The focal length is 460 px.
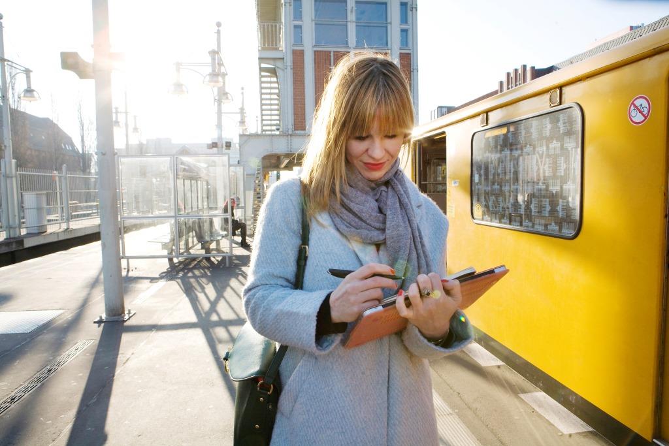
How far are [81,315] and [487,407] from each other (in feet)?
17.8

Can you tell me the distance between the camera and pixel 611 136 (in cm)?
286

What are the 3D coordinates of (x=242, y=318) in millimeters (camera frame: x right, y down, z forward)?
(-1224, 1272, 6148)

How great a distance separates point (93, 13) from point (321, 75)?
14131 millimetres

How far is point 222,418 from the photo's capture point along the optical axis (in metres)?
3.50

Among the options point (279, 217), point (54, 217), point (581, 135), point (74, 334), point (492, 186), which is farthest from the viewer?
point (54, 217)

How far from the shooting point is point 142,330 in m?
5.62

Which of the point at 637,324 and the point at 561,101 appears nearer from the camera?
the point at 637,324

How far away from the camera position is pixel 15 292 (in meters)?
7.91

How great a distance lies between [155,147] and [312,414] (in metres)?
69.7

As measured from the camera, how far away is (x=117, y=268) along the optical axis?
5.96 metres

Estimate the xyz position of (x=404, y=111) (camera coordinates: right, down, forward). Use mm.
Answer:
(218, -350, 1442)

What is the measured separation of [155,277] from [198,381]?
5470mm

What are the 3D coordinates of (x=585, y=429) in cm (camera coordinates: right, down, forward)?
(170, 140, 313)

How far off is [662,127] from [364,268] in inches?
87.9

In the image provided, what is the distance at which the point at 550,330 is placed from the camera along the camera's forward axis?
3.47m

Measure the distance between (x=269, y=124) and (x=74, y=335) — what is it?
1884 centimetres

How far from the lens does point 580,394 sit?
3.14m

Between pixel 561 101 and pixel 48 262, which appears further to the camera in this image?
pixel 48 262

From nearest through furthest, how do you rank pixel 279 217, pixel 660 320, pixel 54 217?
1. pixel 279 217
2. pixel 660 320
3. pixel 54 217

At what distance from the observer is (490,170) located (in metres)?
4.37

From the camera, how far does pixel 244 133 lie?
16953 millimetres

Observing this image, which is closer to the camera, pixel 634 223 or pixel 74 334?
pixel 634 223
